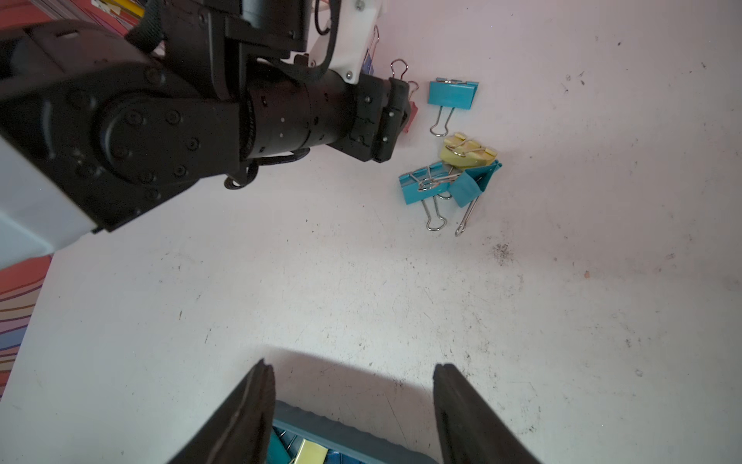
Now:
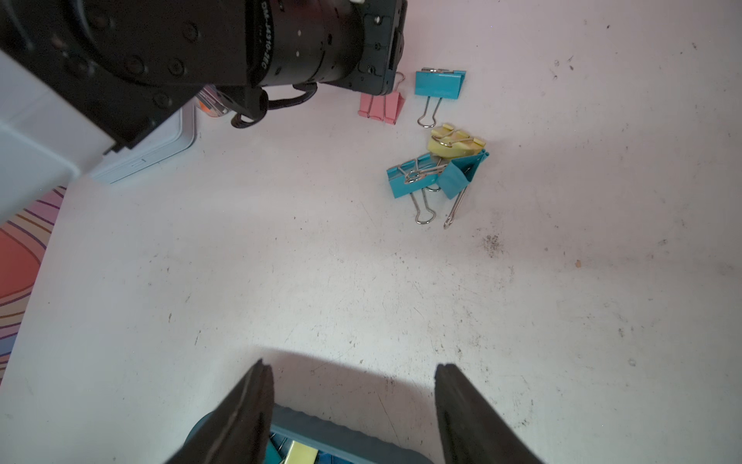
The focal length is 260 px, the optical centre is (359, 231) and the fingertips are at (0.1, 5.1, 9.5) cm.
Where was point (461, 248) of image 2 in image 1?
[471, 255]
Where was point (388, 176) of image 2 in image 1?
[400, 183]
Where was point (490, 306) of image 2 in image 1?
[499, 314]
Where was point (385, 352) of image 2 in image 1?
[395, 356]
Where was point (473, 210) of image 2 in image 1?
[484, 218]
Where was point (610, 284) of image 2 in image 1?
[618, 295]
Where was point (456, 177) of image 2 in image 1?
[469, 186]
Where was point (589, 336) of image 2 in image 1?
[597, 345]
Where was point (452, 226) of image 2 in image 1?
[463, 234]
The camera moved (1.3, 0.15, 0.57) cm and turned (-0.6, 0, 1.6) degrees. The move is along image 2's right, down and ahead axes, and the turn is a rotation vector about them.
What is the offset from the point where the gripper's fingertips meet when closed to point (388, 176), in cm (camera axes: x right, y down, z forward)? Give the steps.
Same point in image 1: (400, 183)
Lens distortion: small
With the camera's turn undone = (400, 183) rotated by (0.6, 0, -1.6) degrees = (399, 179)
Shift in x = 399 − 388 = 11 px
Pixels from centre = 399 − 359 = 40 px
Depth = (focal length × move right − pixels from centre × move ahead) ÷ shift = (260 × 1.3 − 40 × 0.57) ÷ 11 = (338 − 22.8) ÷ 11 = 315.2 ÷ 11 = 28.7 cm
Right of the camera ≈ 3.2 cm
Down from the camera ≈ -5.7 cm
From the fingertips = (right, down, depth) − fingertips = (3.2, -5.7, 28.7) − (0.1, 5.1, 9.5) = (3.1, -10.8, 19.2) cm
Between the fingers? no
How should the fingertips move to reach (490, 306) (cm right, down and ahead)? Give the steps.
Same point in image 1: (499, 314)
Lens distortion: small
With the camera's turn undone = (499, 314) rotated by (0.6, 0, -1.6) degrees = (501, 307)
Shift in x = 501 − 490 = 11 px
Pixels from centre = 501 − 359 = 142 px
Depth = (focal length × move right − pixels from centre × move ahead) ÷ shift = (260 × 1.3 − 142 × 0.57) ÷ 11 = (338 − 80.94) ÷ 11 = 257.06 ÷ 11 = 23.4 cm
Right of the camera ≈ 11.9 cm
Down from the camera ≈ 6.3 cm
From the fingertips = (right, down, depth) − fingertips = (11.9, 6.3, 23.4) − (0.1, 5.1, 9.5) = (11.8, 1.2, 13.9) cm
Between the fingers? no
